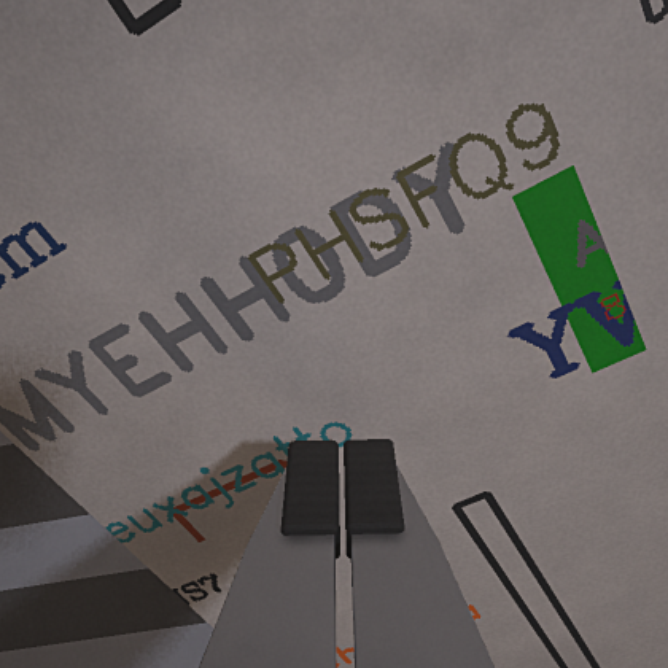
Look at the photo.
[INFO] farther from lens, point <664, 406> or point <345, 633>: Point <345, 633>
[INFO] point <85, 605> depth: 5.4 inches
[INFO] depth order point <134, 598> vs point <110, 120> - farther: Point <134, 598>
